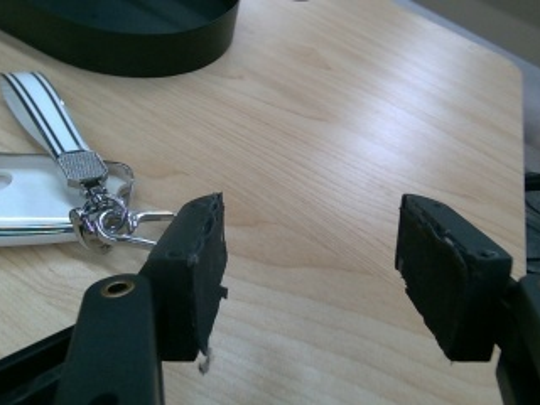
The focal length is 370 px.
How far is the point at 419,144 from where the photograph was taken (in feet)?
0.84

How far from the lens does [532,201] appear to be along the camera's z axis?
1236mm

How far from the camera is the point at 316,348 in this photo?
0.15m

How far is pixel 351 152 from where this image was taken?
233mm

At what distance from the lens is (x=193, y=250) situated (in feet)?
0.24

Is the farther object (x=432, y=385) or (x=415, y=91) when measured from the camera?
(x=415, y=91)

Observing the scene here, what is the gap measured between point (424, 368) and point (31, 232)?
0.17 m

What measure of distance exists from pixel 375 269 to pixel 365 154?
83 millimetres

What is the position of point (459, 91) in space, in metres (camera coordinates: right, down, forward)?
(0.167, -0.097, 0.315)

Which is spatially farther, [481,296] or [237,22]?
[237,22]

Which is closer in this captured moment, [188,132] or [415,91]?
[188,132]

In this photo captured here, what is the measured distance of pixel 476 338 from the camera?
71 mm

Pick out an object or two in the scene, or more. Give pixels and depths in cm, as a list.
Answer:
- key fob (9, 198): 15.2 cm

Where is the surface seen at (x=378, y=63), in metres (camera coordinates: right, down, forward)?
(0.093, -0.119, 0.309)

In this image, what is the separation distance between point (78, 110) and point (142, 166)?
51mm

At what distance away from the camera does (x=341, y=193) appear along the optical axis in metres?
0.21

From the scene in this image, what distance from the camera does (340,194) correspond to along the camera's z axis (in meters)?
0.21

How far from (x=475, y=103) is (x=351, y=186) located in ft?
0.58
